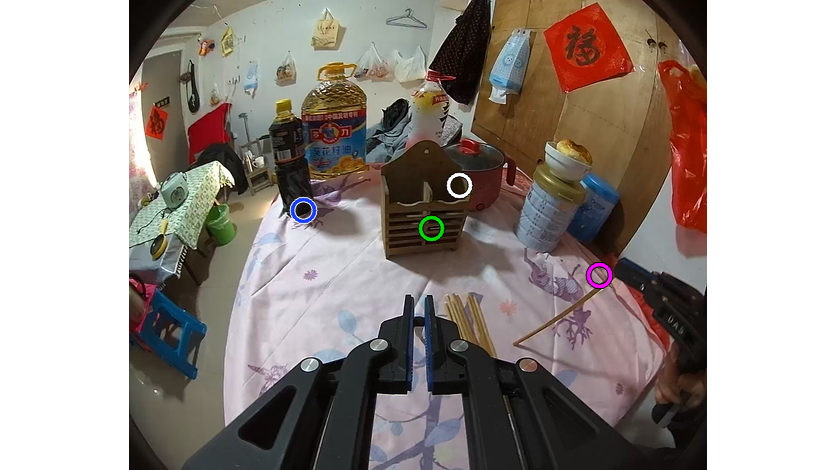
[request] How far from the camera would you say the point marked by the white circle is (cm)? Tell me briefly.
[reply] 38.5 cm, roughly.
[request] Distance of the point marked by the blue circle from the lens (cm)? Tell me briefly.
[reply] Roughly 47.0 cm.
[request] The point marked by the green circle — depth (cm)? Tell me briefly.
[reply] I'd say 39.0 cm.
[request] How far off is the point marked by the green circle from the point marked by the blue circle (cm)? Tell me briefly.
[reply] Somewhere around 30.8 cm.
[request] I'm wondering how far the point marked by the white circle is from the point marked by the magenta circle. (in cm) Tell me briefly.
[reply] Estimated: 42.0 cm.
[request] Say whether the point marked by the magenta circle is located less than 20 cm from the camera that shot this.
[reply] Nope
